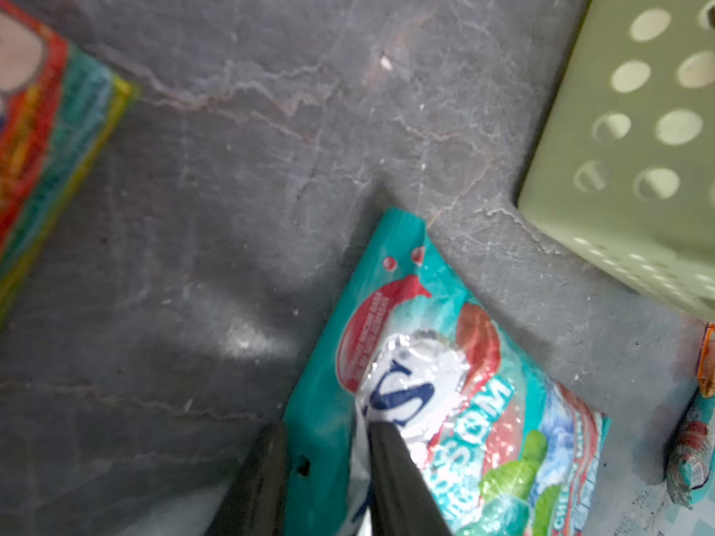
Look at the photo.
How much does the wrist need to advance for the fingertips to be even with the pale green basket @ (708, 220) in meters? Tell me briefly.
0.017 m or so.

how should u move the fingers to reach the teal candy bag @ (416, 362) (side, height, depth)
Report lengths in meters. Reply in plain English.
Looks like 0.024 m to the right, 0.020 m up and 0.007 m forward.

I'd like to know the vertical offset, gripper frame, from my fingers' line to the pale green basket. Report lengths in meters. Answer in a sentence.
Shift 0.052 m up to line up.

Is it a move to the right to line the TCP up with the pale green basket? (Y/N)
Y

